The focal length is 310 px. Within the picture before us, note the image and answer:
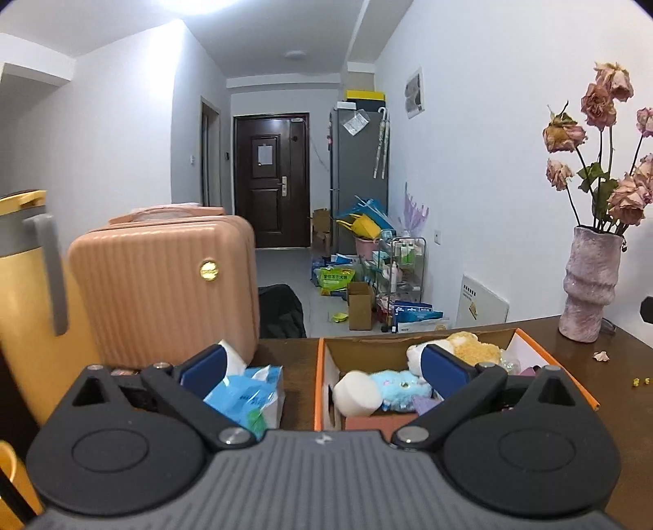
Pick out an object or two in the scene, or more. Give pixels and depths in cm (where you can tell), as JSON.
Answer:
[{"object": "pink suitcase", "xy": [163, 281], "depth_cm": 37.5}, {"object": "white round plush", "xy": [357, 394], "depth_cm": 34.5}, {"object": "yellow jug", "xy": [29, 294]}, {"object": "light blue plush", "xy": [398, 385], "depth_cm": 37.0}, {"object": "blue tissue pack", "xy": [249, 391], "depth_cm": 32.1}, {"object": "brown table", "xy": [620, 367]}]

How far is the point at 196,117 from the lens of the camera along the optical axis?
2759 mm

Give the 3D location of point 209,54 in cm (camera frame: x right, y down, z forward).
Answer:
(-139.7, -261.9, 278.8)

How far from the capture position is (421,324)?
1626mm

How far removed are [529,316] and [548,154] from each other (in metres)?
0.596

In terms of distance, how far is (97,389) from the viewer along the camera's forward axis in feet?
0.237

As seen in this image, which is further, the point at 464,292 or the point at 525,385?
the point at 464,292

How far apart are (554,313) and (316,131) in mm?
4236

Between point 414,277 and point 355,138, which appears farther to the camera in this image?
point 355,138

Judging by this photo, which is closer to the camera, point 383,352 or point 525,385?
point 525,385

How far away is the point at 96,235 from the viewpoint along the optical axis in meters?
0.358

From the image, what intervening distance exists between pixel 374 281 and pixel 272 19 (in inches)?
105.75

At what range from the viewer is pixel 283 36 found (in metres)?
2.557

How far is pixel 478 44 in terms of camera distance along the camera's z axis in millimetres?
1018

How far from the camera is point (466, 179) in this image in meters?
1.401

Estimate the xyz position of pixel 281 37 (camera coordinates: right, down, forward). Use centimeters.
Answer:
(-48.5, -257.5, 258.8)

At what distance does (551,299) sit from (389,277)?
1294mm

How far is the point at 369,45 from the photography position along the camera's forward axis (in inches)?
99.04
